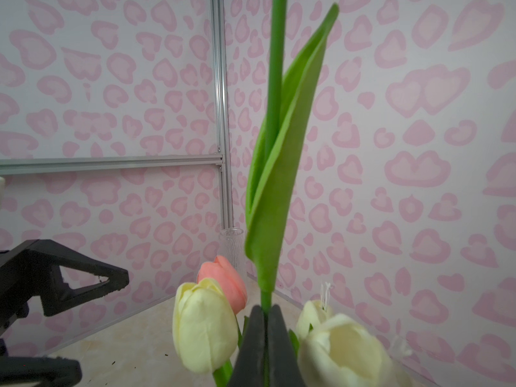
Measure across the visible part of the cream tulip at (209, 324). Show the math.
Real span ~ 3.6 cm
Opposite edges: (172, 327), (236, 323)
Span in pixels = sqrt((236 - 172)**2 + (327 - 323)**2) = 64 px
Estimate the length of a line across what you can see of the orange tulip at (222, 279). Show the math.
Real span ~ 4.4 cm
Opposite edges: (203, 263), (247, 300)
Span in pixels = sqrt((247 - 203)**2 + (300 - 263)**2) = 57 px
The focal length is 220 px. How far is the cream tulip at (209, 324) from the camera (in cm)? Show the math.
Depth = focal length * real span / span in pixels = 220 * 3.6 / 64 = 12.4 cm
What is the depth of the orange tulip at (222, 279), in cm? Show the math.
Depth = focal length * real span / span in pixels = 220 * 4.4 / 57 = 17.0 cm
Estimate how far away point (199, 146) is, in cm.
76.2
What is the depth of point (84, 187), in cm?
56.3
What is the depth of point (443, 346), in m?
0.401
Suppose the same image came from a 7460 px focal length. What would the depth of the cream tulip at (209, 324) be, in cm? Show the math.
Depth = focal length * real span / span in pixels = 7460 * 3.6 / 64 = 419.6 cm
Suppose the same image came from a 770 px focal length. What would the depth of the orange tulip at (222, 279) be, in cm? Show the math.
Depth = focal length * real span / span in pixels = 770 * 4.4 / 57 = 59.4 cm
